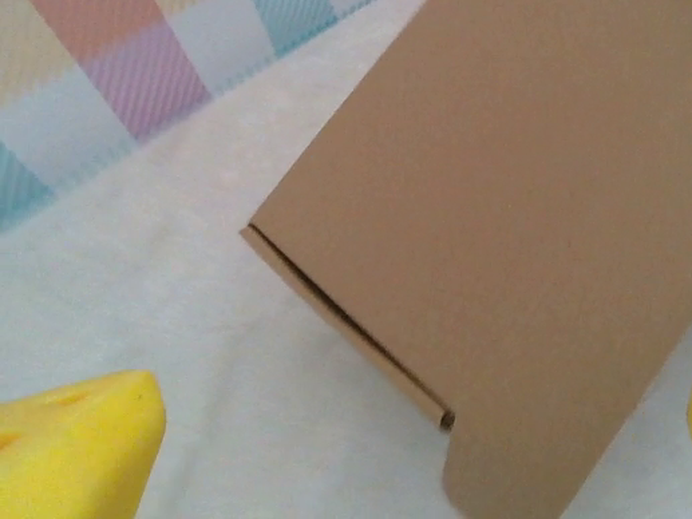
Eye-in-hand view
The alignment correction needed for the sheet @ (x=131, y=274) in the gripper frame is 21 centimeters left and 14 centimeters down.
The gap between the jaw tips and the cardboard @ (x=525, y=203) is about 11 centimeters.
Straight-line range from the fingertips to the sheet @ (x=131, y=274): 36 centimeters.
